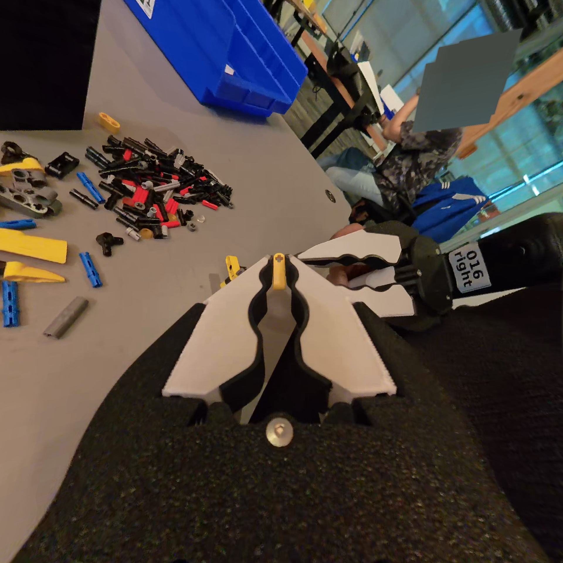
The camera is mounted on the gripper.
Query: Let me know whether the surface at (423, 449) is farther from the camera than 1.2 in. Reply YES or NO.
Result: YES
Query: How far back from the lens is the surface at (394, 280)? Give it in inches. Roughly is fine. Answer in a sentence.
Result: The distance between the lens and the surface at (394, 280) is 8 in.
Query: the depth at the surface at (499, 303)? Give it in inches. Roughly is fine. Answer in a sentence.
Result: The camera is separated from the surface at (499, 303) by 9 in.
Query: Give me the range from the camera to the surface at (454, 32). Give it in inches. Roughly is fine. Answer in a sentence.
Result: The surface at (454, 32) appears at a camera distance of 174 in.
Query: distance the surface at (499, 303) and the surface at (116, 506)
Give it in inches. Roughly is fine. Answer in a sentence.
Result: In the real scene, the surface at (499, 303) and the surface at (116, 506) are separated by 12 in, point to point.
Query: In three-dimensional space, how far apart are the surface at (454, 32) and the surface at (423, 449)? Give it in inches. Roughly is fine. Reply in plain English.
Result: Straight-line distance, the surface at (454, 32) to the surface at (423, 449): 282 in.
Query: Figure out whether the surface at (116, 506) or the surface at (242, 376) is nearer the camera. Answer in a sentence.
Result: Looking at the surface at (242, 376) and the surface at (116, 506), the camera sits closer to the surface at (116, 506).
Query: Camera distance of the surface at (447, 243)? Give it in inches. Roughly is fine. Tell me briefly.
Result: The surface at (447, 243) is at a depth of 137 in.
